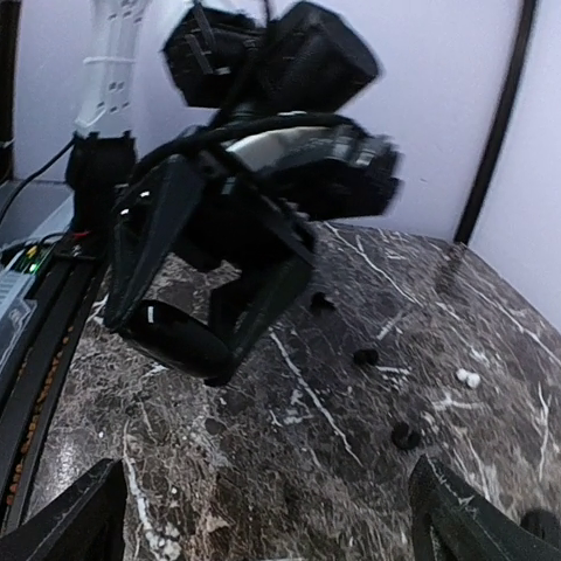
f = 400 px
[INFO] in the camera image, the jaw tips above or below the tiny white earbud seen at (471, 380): below
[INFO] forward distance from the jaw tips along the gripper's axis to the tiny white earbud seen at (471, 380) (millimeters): 245
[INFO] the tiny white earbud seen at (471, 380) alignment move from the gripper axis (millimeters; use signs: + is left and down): -223, 178
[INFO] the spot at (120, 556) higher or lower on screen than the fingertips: lower
